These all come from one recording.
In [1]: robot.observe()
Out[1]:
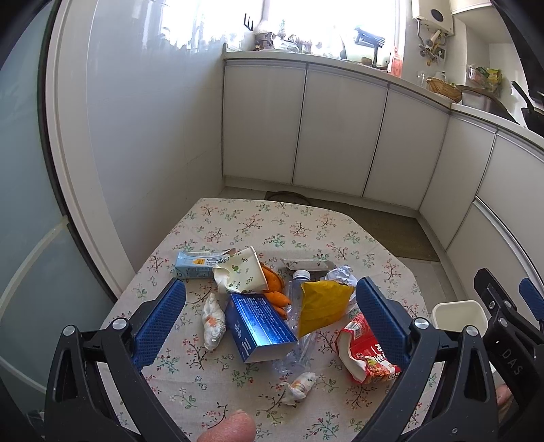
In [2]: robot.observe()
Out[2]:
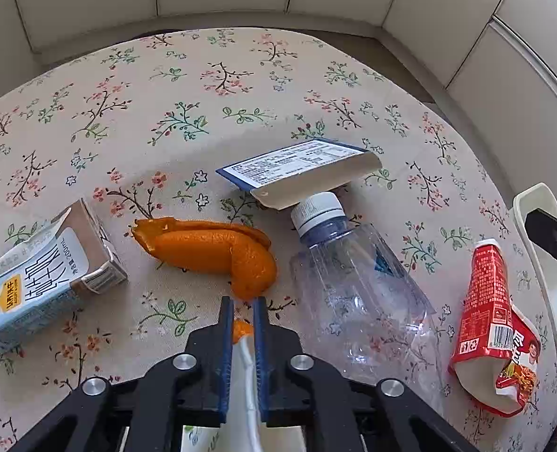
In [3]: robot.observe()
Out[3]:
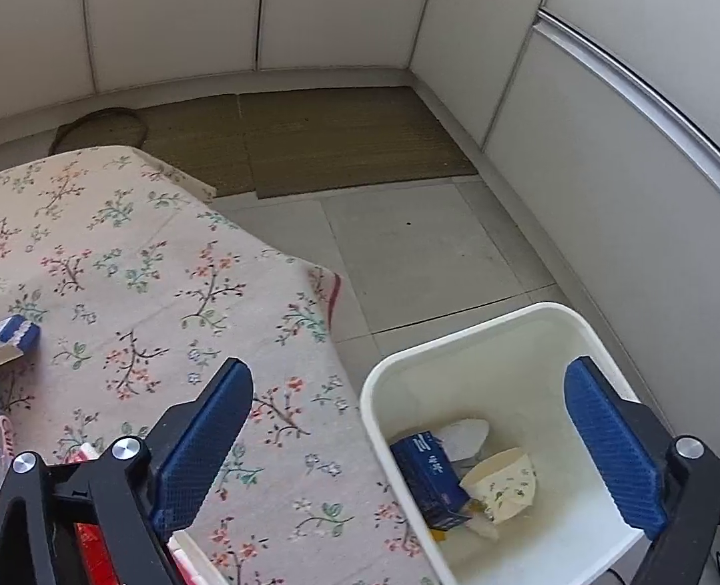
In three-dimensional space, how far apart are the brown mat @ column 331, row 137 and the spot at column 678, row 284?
~29.2 inches

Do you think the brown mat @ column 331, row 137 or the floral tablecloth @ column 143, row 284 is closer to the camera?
the floral tablecloth

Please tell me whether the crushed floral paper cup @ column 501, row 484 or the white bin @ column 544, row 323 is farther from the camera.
the crushed floral paper cup

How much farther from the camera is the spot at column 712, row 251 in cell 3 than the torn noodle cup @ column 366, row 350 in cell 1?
4.8 inches

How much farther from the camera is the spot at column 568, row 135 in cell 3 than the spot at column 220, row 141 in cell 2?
13.3 inches

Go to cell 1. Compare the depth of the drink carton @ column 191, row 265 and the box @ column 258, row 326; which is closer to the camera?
the box

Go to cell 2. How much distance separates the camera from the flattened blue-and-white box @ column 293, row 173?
~6.5 inches

